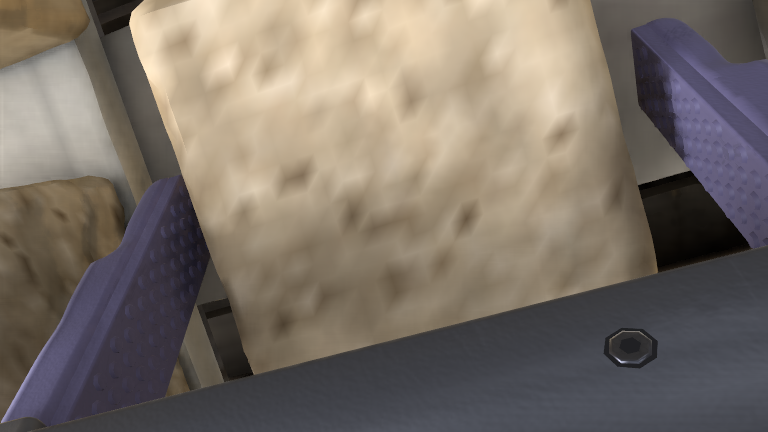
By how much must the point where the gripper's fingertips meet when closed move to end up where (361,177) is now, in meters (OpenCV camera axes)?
(-0.009, 0.011, -0.027)

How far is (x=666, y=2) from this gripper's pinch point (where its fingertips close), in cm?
9.7

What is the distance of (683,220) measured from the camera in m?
0.33

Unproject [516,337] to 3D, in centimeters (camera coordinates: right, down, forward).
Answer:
(1.4, 1.2, 6.3)

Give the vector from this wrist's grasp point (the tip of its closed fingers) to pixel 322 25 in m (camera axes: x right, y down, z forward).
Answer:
(-0.017, -0.018, -0.031)

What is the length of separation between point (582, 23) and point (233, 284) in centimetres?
8.7

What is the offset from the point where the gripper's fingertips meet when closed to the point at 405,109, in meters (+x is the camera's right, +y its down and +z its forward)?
(-0.001, -0.002, -0.031)

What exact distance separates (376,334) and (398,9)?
6.5cm

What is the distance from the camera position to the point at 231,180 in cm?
12.8

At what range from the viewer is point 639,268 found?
12.0 cm

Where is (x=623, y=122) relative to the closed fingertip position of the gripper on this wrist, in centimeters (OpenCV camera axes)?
(6.9, -1.0, 4.0)

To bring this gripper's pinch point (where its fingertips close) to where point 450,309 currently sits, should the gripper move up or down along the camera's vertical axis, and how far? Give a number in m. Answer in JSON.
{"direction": "down", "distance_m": 0.038}

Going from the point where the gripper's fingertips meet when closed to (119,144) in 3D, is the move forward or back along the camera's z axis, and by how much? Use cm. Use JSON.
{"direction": "forward", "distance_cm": 5.0}

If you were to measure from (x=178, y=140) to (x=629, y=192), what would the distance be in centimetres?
9.2

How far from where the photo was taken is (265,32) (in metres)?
0.12

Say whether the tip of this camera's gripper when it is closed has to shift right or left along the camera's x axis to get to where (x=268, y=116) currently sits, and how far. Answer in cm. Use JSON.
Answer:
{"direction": "left", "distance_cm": 2.8}

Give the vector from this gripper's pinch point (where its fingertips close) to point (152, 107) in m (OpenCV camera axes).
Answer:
(-0.084, -0.018, 0.058)

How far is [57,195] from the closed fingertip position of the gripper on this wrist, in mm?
97

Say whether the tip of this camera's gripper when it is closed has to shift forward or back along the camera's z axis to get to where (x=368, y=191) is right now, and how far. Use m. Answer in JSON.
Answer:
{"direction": "back", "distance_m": 0.027}

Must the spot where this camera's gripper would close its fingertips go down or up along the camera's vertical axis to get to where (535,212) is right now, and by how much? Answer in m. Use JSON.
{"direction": "down", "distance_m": 0.018}
